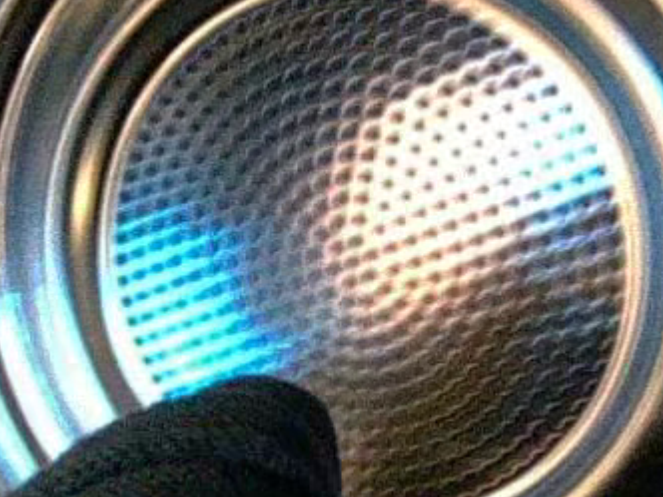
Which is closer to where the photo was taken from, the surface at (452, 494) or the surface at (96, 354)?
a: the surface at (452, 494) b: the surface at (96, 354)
a
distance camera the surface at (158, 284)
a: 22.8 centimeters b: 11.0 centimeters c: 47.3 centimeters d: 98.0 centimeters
c
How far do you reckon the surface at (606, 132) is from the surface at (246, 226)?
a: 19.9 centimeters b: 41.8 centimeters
a
